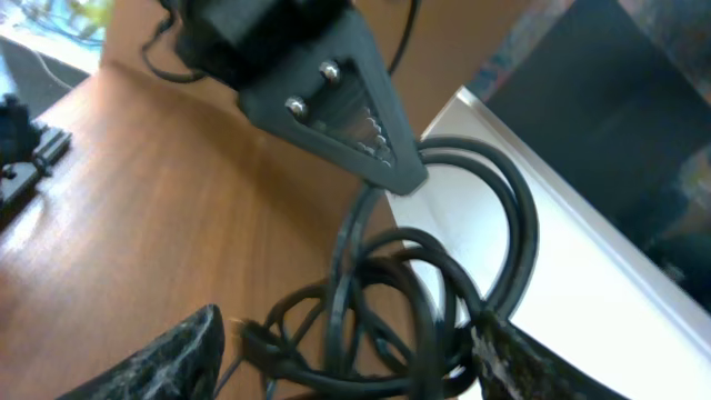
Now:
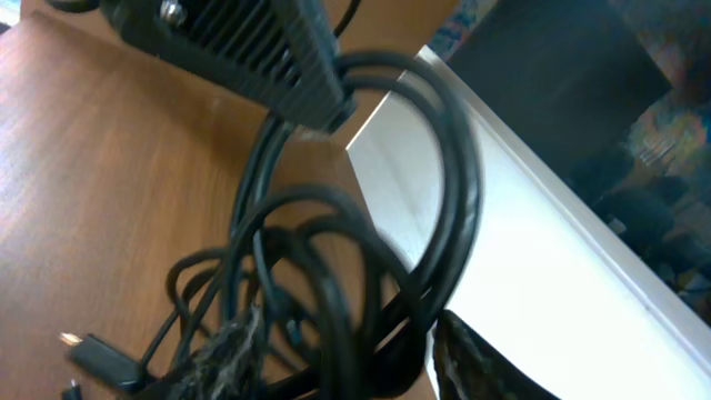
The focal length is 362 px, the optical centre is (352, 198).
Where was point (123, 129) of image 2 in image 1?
[178, 165]
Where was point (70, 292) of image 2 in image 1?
[125, 317]
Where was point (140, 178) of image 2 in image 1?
[191, 210]
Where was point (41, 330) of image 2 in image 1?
[98, 353]
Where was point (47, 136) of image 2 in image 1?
[113, 170]
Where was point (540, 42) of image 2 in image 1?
[580, 82]
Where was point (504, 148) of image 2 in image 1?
[547, 187]
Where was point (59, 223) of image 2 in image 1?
[119, 251]
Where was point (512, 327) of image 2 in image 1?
hidden
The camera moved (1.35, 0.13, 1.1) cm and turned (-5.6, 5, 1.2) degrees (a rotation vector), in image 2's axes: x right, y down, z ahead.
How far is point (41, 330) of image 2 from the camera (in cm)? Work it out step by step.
In image 1: (98, 353)
Lens distortion: small
Without the rotation = (98, 353) rotated by (5.6, -5, -1.2) degrees = (62, 327)
Shift in x = 62 - 41 = 21 px
Pixels from centre = 62 - 352 = -290 px
Depth = (focal length * move right - pixels from centre * move ahead) / shift = (362 * 1.35 - (-290) * 1.1) / 21 = (488.7 - (-319)) / 21 = 807.7 / 21 = 38.5 cm
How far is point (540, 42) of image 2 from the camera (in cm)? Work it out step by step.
In image 1: (580, 82)
Lens distortion: small
Without the rotation = (580, 82) rotated by (5.6, -5, -1.2) degrees = (543, 44)
Shift in x = 543 - 540 = 3 px, too small to triangulate
Estimated depth ~ 102.9 cm
